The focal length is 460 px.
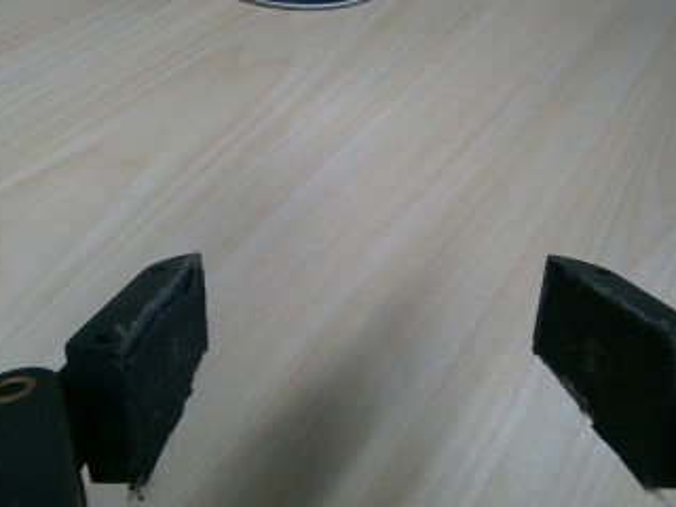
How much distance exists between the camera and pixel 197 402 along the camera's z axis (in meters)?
0.14

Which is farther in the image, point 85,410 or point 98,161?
point 98,161

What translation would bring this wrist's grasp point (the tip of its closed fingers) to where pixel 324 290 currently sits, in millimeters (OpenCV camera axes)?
(-13, 5, 46)

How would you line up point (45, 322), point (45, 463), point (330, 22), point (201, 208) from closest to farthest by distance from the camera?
point (45, 463) < point (45, 322) < point (201, 208) < point (330, 22)

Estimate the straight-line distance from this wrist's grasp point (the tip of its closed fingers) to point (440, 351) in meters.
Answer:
0.06

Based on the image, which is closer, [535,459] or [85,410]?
[85,410]

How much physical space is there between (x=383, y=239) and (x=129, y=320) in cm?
11.5

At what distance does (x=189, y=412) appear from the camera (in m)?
0.14

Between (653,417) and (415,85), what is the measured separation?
17.5 cm

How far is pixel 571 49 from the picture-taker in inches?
9.38

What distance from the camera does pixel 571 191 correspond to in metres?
0.20

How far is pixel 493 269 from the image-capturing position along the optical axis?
0.17m

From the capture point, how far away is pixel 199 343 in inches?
3.57

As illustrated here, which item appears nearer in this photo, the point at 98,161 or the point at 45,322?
the point at 45,322

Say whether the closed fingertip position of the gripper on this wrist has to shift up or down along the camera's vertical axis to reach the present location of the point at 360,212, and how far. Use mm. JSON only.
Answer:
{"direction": "up", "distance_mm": 23}

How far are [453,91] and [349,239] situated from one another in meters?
0.10

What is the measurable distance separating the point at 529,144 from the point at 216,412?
0.17m

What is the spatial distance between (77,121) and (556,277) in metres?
0.18

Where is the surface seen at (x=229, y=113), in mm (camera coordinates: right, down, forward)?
(-45, -58, 188)

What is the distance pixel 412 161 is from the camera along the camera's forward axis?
19.1 cm

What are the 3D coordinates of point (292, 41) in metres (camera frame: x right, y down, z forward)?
(-0.021, -0.099, 0.212)

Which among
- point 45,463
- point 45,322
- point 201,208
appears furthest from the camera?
point 201,208

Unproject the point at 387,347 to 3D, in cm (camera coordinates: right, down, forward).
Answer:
(1.7, 3.1, 15.4)

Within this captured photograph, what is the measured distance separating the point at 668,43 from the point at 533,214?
0.513ft

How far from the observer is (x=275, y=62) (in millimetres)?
205

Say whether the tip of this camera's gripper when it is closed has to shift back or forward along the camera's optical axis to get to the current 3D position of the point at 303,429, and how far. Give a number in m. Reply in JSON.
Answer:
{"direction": "forward", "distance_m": 0.025}

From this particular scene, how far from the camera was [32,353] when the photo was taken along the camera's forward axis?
0.14 metres
